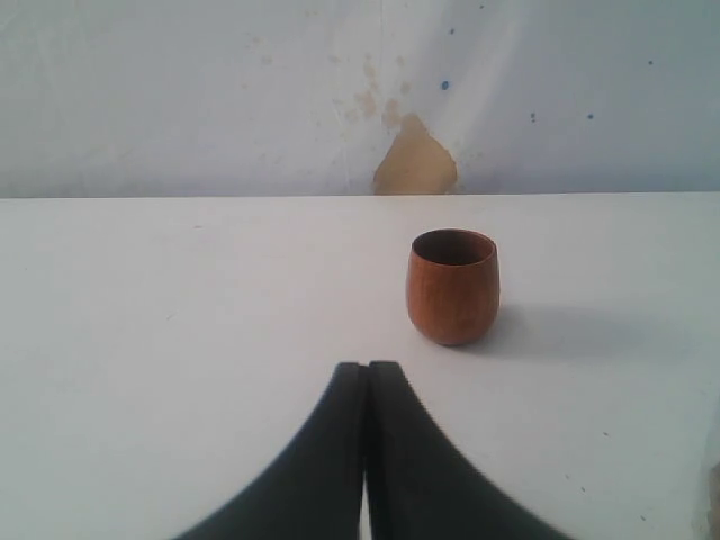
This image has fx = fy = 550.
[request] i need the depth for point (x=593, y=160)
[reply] 73.4 cm
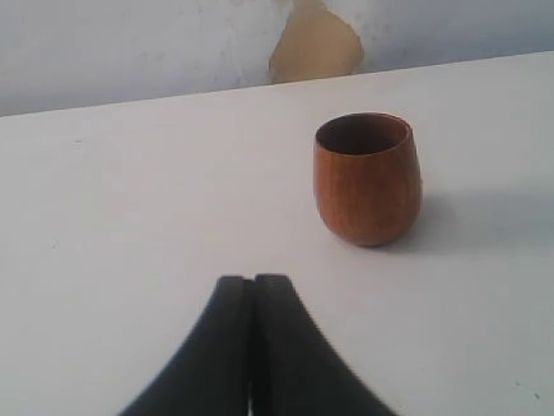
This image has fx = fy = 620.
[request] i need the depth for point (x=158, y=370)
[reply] 37.2 cm
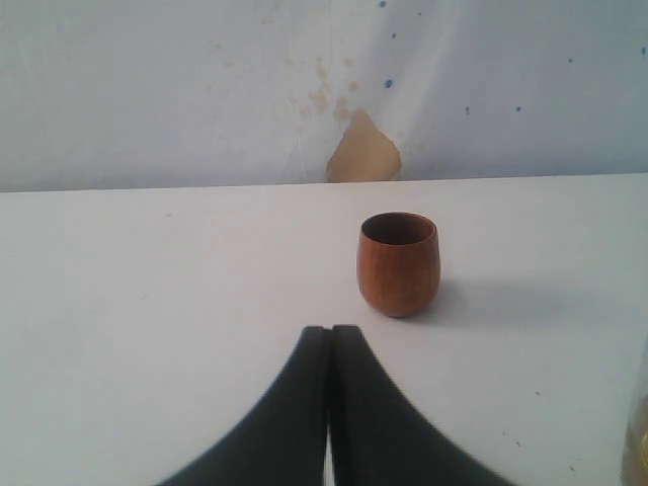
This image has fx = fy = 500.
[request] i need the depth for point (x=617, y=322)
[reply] 42.1 cm
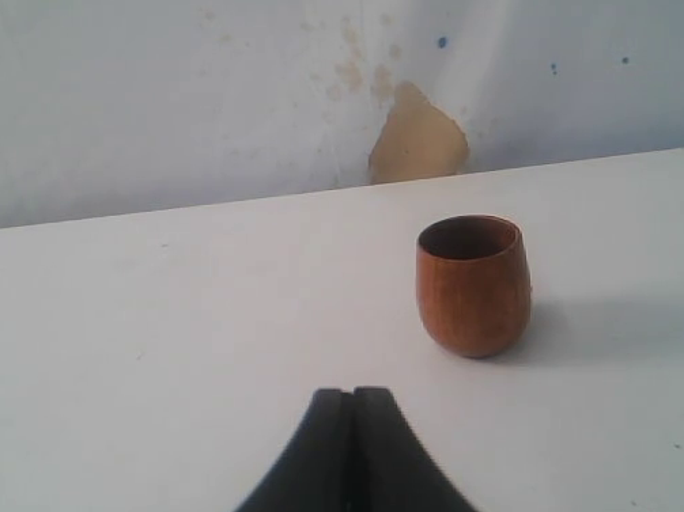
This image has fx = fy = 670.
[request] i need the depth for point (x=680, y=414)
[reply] 36.8 cm
